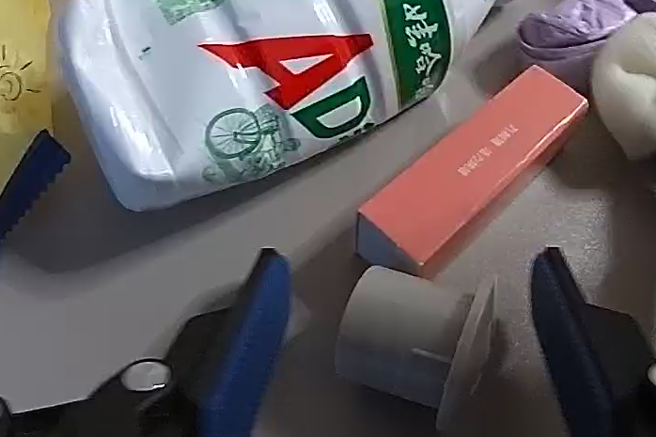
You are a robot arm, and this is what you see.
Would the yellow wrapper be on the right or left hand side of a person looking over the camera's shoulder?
left

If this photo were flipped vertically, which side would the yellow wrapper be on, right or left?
left

